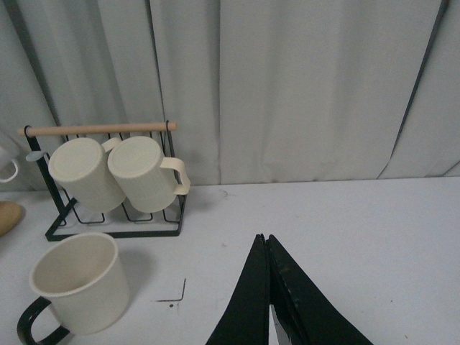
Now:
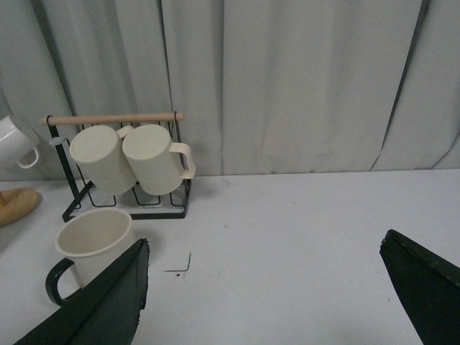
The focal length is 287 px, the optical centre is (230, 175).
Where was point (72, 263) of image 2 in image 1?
[49, 303]
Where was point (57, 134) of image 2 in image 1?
[36, 146]
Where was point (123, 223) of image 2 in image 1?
[109, 252]
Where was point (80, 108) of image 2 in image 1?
[63, 115]
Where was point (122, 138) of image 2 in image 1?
[108, 152]
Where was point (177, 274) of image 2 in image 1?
[171, 305]
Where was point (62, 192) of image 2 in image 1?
[47, 205]
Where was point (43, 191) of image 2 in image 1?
[26, 204]
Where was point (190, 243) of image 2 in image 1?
[185, 266]
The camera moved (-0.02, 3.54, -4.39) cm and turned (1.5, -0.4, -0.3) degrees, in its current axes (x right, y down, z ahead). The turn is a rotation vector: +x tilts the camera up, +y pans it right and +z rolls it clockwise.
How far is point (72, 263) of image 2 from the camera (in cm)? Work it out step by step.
Match in image 1: (49, 303)
Lens distortion: small
Corrected for the turn = (49, 303) rotated by (-1.5, 0.4, 0.3) degrees = (49, 311)
Shift in y = 311 - 263 = 48 px
Pixels from centre = 311 - 175 = 136 px
Depth = (focal length * move down - pixels from centre * move ahead) / shift = (287 * 3.54 - 136 * (-4.39)) / 48 = (1015.98 - (-597.04)) / 48 = 1613.02 / 48 = 33.6 cm
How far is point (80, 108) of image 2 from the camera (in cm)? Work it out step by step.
Match in image 1: (63, 115)
Lens distortion: small
Corrected for the turn = (63, 115) rotated by (-1.5, 0.4, 0.3) degrees = (67, 122)
Shift in y = 122 - 108 = 14 px
Pixels from centre = 122 - 175 = -53 px
Depth = (focal length * move down - pixels from centre * move ahead) / shift = (287 * 3.54 - (-53) * (-4.39)) / 14 = (1015.98 - 232.67) / 14 = 783.31 / 14 = 56.0 cm
